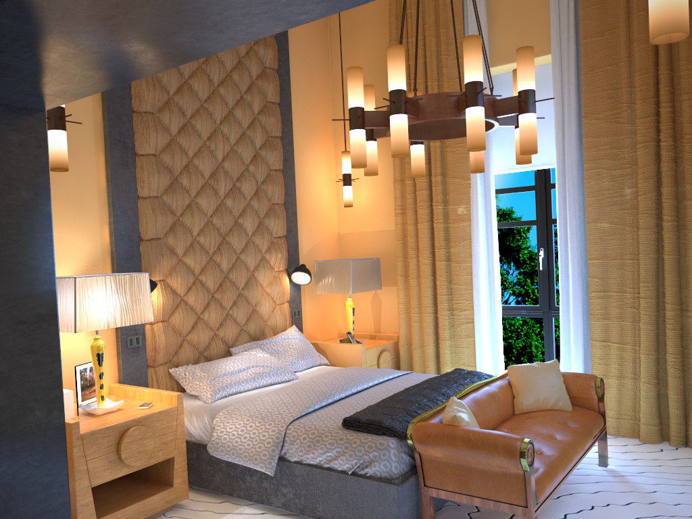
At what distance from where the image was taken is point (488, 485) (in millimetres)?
2841

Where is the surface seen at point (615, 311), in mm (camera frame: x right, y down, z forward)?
(2022, 294, 4499)

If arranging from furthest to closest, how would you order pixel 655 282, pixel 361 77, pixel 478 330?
pixel 478 330 > pixel 655 282 > pixel 361 77

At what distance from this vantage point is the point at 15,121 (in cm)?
228

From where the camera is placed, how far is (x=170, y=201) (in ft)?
14.1

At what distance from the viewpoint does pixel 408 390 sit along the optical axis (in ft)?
12.3

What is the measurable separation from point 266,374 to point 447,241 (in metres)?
2.00

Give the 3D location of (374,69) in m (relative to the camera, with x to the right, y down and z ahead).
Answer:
(0.28, -1.94, 5.75)

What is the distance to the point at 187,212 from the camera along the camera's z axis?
4421mm

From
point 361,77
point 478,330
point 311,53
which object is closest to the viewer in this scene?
point 361,77

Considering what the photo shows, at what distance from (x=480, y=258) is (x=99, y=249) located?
2986mm

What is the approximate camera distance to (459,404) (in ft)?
10.5

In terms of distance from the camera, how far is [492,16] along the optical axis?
5063 millimetres

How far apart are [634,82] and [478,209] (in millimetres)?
1478

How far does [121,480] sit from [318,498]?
1309 millimetres

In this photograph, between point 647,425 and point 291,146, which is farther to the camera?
point 291,146

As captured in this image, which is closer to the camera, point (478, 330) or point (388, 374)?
point (388, 374)

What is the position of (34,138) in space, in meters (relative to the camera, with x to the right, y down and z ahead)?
(-1.22, -0.52, 2.34)

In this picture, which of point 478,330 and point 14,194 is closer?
point 14,194

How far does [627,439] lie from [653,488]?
934mm

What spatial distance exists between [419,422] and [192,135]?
2.71m

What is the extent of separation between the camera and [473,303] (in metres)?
5.15

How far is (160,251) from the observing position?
420 cm
